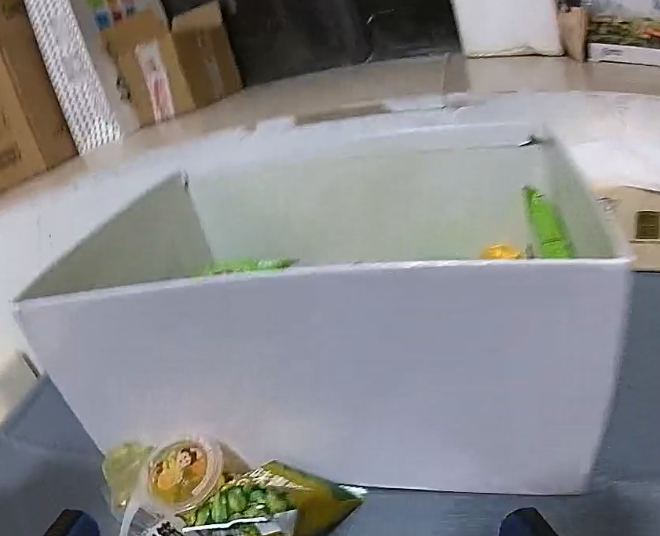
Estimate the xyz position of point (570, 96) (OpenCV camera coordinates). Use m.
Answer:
(0.208, -0.160, 0.370)

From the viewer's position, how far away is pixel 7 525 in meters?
0.23

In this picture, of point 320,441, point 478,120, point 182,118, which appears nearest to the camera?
point 320,441

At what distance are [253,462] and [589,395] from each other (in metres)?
0.17

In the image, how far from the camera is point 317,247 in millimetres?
390

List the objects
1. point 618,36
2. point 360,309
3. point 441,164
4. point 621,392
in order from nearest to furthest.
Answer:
point 360,309
point 621,392
point 441,164
point 618,36

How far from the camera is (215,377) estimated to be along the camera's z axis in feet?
0.66

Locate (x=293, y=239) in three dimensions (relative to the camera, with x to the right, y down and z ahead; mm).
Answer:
(-29, -23, 391)

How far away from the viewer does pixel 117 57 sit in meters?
0.77

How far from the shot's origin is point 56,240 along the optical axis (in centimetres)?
59.4

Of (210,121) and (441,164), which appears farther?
(210,121)

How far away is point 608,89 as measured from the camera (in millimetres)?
374

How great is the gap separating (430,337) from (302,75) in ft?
2.89

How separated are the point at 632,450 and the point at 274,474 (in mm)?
183

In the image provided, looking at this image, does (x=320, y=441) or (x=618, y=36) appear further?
(x=618, y=36)

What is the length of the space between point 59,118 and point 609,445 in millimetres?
941

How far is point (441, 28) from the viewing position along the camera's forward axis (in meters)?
0.86

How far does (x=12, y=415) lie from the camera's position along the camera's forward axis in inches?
13.38

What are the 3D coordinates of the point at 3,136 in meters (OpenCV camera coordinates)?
(-0.599, -0.288, 0.745)

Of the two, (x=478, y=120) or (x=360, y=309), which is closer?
(x=360, y=309)

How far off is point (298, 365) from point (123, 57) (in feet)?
2.66

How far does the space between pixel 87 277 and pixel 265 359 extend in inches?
6.37

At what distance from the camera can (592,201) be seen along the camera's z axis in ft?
0.58
